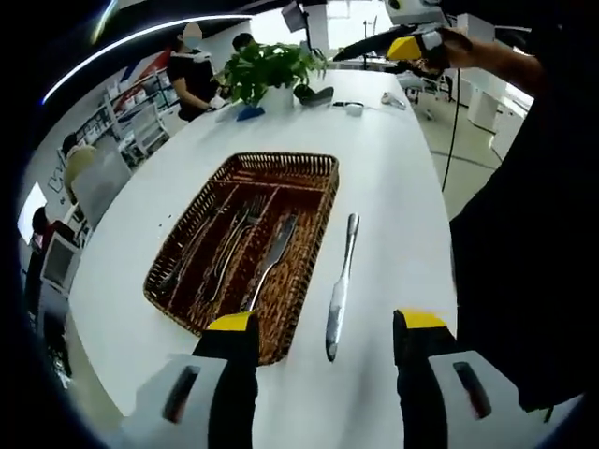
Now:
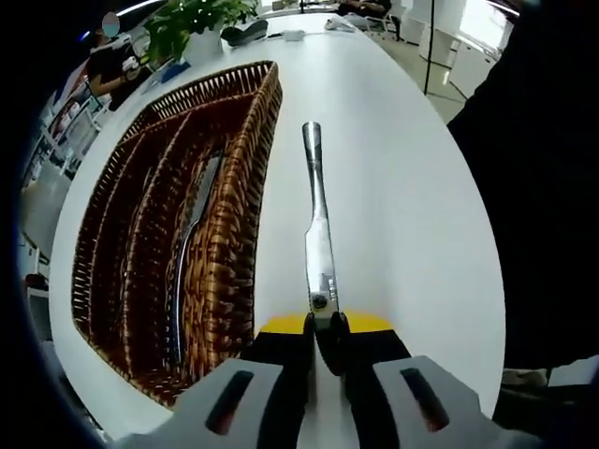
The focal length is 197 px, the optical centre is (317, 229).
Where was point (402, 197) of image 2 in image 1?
[396, 273]
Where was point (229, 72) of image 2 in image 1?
[304, 155]
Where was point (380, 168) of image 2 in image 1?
[388, 253]
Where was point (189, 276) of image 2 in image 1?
[264, 291]
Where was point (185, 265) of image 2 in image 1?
[263, 285]
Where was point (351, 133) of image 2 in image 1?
[377, 226]
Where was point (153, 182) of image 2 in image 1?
[250, 230]
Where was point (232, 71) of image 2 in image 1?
[306, 156]
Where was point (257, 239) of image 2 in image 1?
[310, 280]
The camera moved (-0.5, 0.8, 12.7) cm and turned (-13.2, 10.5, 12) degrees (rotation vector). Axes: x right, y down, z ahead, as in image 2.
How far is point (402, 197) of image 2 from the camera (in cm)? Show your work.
Same point in image 1: (396, 273)
Lens distortion: too large to triangulate
Depth by eye ≈ 15.4 cm
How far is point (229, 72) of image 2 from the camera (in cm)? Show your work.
Same point in image 1: (304, 155)
Lens distortion: too large to triangulate
Depth by eye ≈ 18.7 cm
